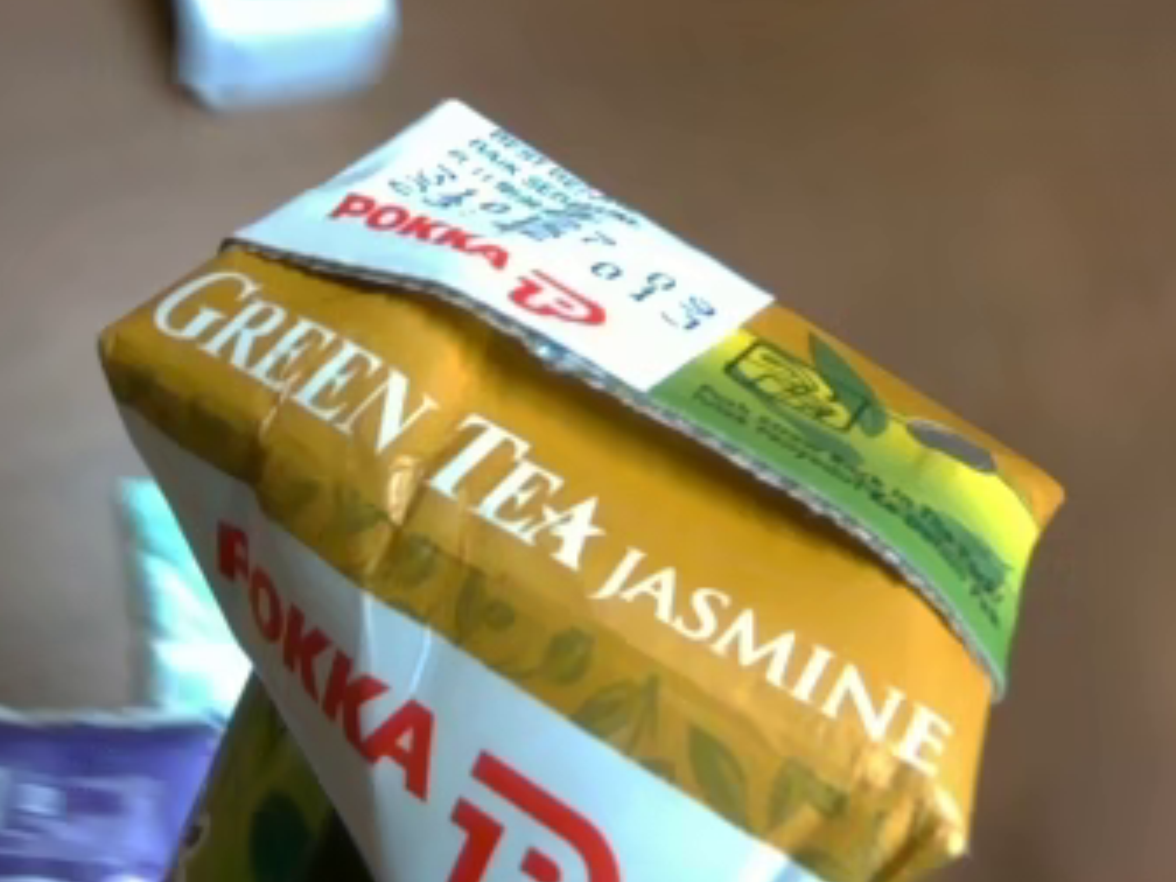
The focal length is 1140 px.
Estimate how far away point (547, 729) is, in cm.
6.7
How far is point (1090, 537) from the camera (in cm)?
70.1
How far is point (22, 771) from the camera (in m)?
0.381
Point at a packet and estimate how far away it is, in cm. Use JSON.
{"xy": [610, 547], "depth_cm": 7.2}
